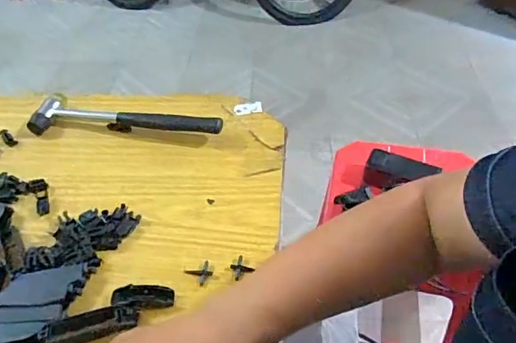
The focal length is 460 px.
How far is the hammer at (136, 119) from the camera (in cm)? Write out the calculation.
Edges: (28, 118), (221, 118)
True span across the line of sight ≈ 23.2 cm
Apparent span = 221 - 28 = 193 px
Distance from the camera = focal length * true span / apparent span = 460 * 23.2 / 193 = 55.3 cm
